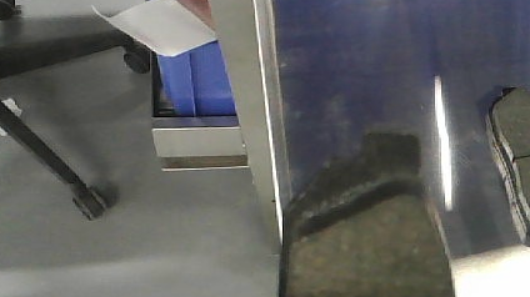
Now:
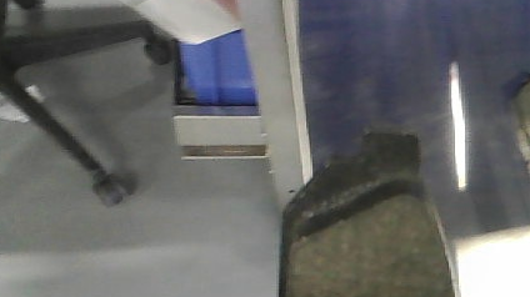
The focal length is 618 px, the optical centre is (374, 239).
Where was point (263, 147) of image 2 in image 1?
[244, 157]
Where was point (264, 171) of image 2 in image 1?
[246, 182]
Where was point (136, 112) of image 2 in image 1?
[117, 123]
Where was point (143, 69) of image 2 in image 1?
[122, 79]
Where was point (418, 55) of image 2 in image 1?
[391, 71]
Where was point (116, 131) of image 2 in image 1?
[97, 143]
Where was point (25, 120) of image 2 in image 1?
[4, 133]
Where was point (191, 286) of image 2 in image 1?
out of view
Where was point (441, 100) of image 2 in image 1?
[416, 117]
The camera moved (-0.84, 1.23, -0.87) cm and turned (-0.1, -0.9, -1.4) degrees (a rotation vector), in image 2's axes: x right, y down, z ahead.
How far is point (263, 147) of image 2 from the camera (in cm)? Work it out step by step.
Same point in image 1: (244, 157)
Lens distortion: small
Without the rotation = (244, 157) rotated by (0.1, 0.9, 1.4) degrees = (256, 153)
Disparity in x = 256 - 263 = -7 px, too small to triangulate
Depth by eye: about 101.0 cm
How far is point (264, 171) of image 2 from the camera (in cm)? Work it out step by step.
Same point in image 1: (246, 182)
Lens distortion: small
Without the rotation = (246, 182) rotated by (0.1, 0.9, 1.4) degrees = (258, 178)
Disparity in y = 178 - 171 = 7 px, too small to triangulate
Depth by eye: about 133.0 cm
